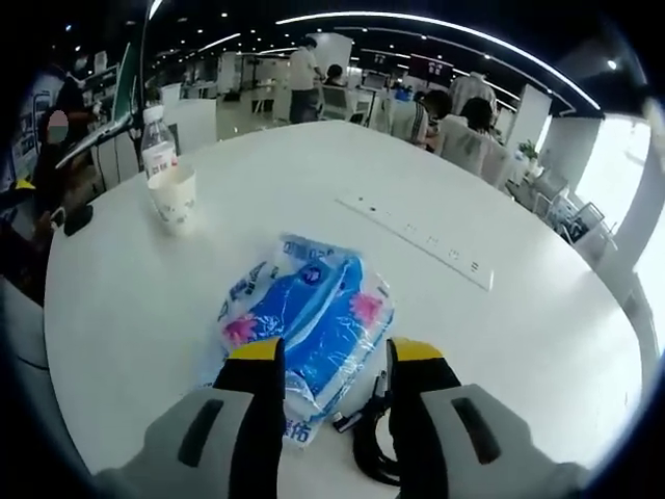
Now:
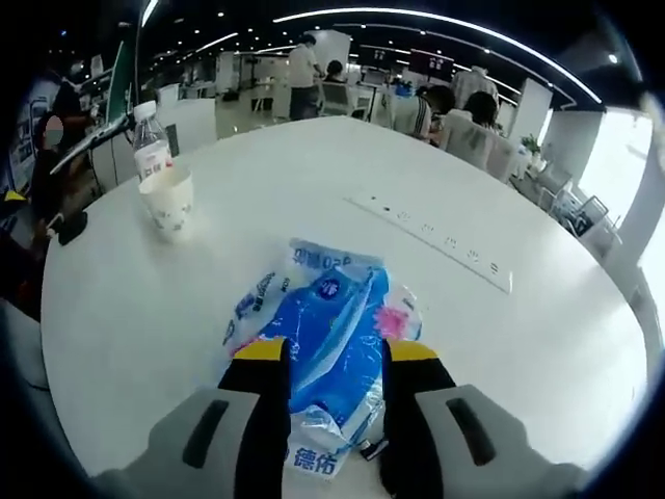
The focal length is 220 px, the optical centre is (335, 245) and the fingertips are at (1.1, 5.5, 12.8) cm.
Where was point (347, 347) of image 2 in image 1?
[322, 323]
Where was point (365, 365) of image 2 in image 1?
[339, 343]
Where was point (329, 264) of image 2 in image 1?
[314, 255]
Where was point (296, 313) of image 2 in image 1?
[282, 296]
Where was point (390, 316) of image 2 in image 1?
[365, 302]
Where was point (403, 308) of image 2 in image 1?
[378, 295]
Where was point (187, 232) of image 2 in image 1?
[189, 225]
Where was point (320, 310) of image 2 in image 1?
[303, 293]
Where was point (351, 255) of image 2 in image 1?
[334, 248]
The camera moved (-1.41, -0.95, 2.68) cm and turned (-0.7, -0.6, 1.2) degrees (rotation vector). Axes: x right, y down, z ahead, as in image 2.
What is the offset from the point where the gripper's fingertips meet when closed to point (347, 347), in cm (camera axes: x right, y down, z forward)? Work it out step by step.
In image 1: (322, 323)
Lens distortion: too large to triangulate
Estimated depth ≈ 14.2 cm
Right of the camera ≈ 0.8 cm
Down from the camera ≈ 7.1 cm
From the fingertips = (right, down, depth) - fingertips = (0.8, 7.1, 14.2) - (1.1, 5.5, 12.8) = (-0.3, 1.6, 1.4) cm
Between the fingers? maybe
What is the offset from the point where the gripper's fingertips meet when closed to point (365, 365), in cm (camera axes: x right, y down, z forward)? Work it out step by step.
In image 1: (339, 343)
Lens distortion: too large to triangulate
Estimated depth ≈ 13.6 cm
Right of the camera ≈ 2.1 cm
Down from the camera ≈ 8.4 cm
From the fingertips = (right, down, depth) - fingertips = (2.1, 8.4, 13.6) - (1.1, 5.5, 12.8) = (1.0, 2.9, 0.8) cm
Between the fingers? no
